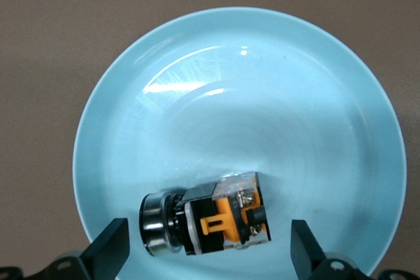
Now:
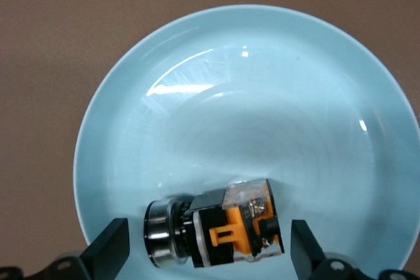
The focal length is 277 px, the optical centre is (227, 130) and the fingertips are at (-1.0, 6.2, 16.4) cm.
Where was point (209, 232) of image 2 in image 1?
[200, 221]
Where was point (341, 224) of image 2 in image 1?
[327, 214]
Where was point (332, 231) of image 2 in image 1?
[319, 221]
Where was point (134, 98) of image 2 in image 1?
[130, 97]
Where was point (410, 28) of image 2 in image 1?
[391, 27]
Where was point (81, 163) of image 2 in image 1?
[80, 159]
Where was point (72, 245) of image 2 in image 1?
[73, 237]
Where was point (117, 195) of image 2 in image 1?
[114, 189]
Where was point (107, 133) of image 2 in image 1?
[104, 131]
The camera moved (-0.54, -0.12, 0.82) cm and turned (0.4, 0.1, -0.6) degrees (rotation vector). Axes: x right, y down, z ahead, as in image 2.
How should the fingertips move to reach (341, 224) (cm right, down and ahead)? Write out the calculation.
Same point in image 1: (327, 214)
Lens distortion: small
With the camera's turn undone = (327, 214) rotated by (-0.4, -0.1, 0.6) degrees = (326, 217)
Disparity in x = 326 - 341 = -15 px
Pixels from centre = 326 - 227 = 99 px
Depth = (focal length × move right - pixels from centre × move ahead) / disparity = (277 × (-0.54) - 99 × 0.82) / (-15) = (-149.58 - 81.18) / (-15) = -230.76 / (-15) = 15.4 cm
Right of the camera = (x - centre x) × depth / focal length = (341 - 227) × 15.4 / 277 = 6.3 cm
Down from the camera = (y - centre y) × depth / focal length = (224 - 130) × 15.4 / 277 = 5.2 cm
From the fingertips = (right, down, depth) - fingertips = (6.3, 5.2, 15.4) - (-1.0, 6.2, 16.4) = (7.3, -1.0, -1.0) cm
Between the fingers? no
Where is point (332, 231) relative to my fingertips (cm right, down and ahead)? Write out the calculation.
Same point in image 1: (319, 221)
Lens distortion: small
With the camera's turn undone = (319, 221) rotated by (-0.4, -0.1, 0.6) degrees = (318, 224)
Disparity in x = 318 - 332 = -14 px
Pixels from centre = 318 - 227 = 91 px
Depth = (focal length × move right - pixels from centre × move ahead) / disparity = (277 × (-0.54) - 91 × 0.82) / (-14) = (-149.58 - 74.62) / (-14) = -224.2 / (-14) = 16.0 cm
Right of the camera = (x - centre x) × depth / focal length = (332 - 227) × 16.0 / 277 = 6.1 cm
Down from the camera = (y - centre y) × depth / focal length = (231 - 130) × 16.0 / 277 = 5.8 cm
From the fingertips = (right, down, depth) - fingertips = (6.1, 5.8, 16.0) - (-1.0, 6.2, 16.4) = (7.1, -0.4, -0.4) cm
Between the fingers? no
